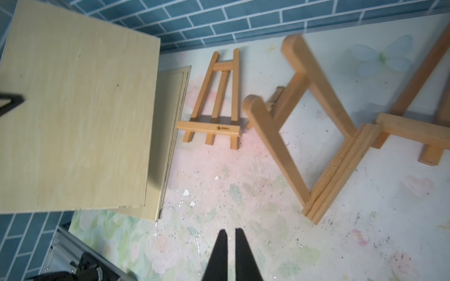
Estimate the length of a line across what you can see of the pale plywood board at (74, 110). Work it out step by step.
True size ≈ 39.5 cm
Edges: (65, 209), (83, 16)
Size in the image = √((83 − 65)² + (209 − 16)²) = 194 px
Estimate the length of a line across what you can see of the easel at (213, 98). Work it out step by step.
True size ≈ 23.5 cm
Edges: (207, 144), (219, 62)
Size in the image = √((219 − 207)² + (144 − 62)²) = 83 px
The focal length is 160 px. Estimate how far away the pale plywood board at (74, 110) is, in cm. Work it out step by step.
Depth = focal length × true size ÷ size in the image = 160 × 39.5 ÷ 194 = 32.6 cm
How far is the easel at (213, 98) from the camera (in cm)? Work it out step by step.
Depth = focal length × true size ÷ size in the image = 160 × 23.5 ÷ 83 = 45.3 cm
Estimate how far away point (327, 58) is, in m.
0.393
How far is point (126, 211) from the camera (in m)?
0.507
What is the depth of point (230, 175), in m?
0.409
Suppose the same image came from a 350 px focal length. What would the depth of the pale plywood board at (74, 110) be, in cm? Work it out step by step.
Depth = focal length × true size ÷ size in the image = 350 × 39.5 ÷ 194 = 71.3 cm
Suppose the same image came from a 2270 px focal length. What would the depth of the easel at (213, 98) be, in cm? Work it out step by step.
Depth = focal length × true size ÷ size in the image = 2270 × 23.5 ÷ 83 = 642.7 cm
